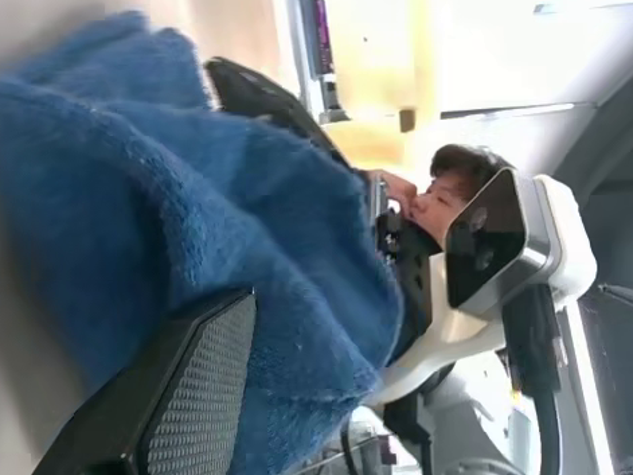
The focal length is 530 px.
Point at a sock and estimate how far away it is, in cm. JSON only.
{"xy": [215, 246], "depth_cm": 9.4}
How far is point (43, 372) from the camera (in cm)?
9.2
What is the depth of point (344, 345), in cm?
11.7
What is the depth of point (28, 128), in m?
0.085
